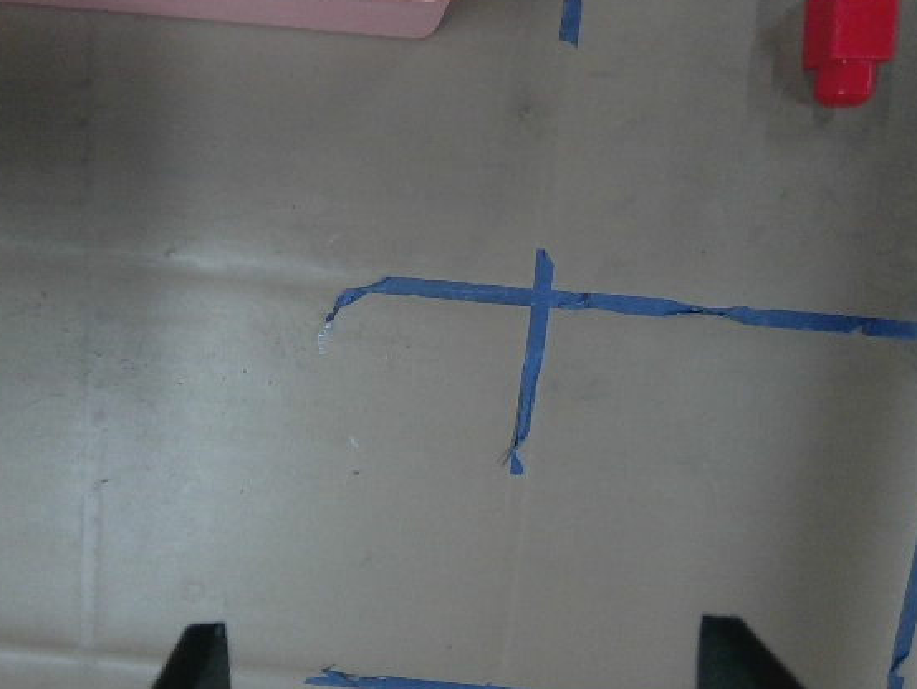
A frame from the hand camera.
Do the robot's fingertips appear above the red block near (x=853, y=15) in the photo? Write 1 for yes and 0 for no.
0
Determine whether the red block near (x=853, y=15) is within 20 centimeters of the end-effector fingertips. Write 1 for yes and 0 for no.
0
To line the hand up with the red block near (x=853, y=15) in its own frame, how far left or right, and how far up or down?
20.8 centimeters to the right, then 20.1 centimeters up
